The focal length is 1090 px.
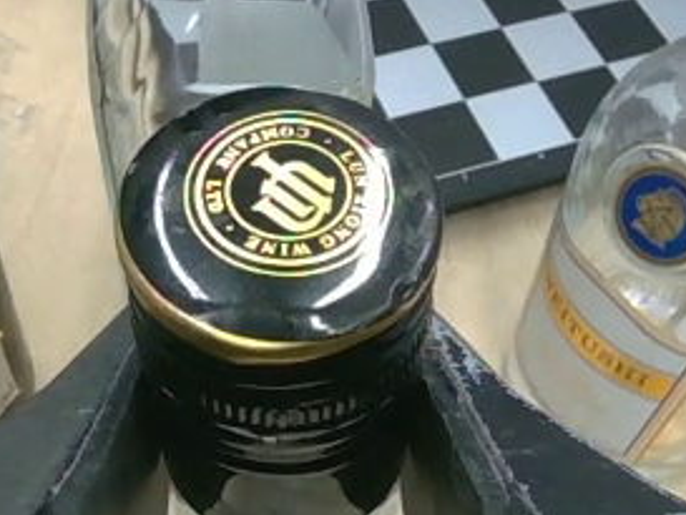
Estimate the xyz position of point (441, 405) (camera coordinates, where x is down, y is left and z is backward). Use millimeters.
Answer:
(14, -9, -105)

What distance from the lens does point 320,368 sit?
0.09 metres

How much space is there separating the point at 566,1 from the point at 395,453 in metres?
0.43

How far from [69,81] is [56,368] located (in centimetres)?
14.8

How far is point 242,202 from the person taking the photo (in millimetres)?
94

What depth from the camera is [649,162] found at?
0.962 ft

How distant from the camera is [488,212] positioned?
1.513ft

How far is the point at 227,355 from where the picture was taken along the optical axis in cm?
9.1

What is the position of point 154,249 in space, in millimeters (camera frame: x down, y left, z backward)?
(-1, 16, -94)

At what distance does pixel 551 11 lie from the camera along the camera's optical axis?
0.51m

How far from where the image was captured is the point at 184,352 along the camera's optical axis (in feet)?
0.31

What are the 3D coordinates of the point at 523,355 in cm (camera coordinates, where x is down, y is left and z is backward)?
(3.4, -6.3, -39.3)

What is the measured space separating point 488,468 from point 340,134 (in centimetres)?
3.2

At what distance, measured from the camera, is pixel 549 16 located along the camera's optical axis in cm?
50.7

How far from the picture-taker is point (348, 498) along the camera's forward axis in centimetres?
11.9
